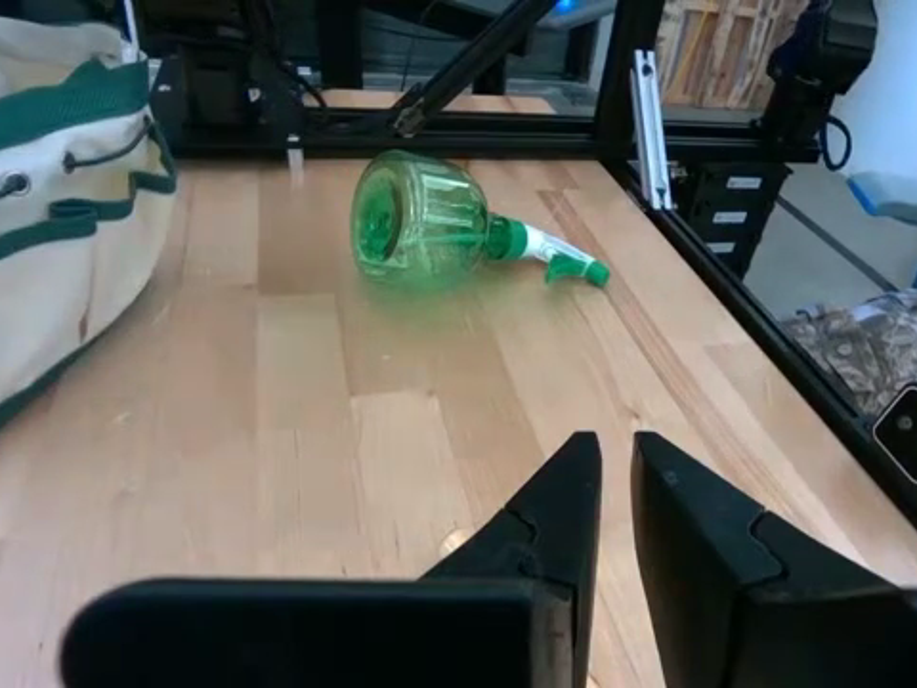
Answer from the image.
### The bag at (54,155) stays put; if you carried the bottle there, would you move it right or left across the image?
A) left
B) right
A

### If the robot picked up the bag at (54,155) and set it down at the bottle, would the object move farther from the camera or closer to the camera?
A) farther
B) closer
A

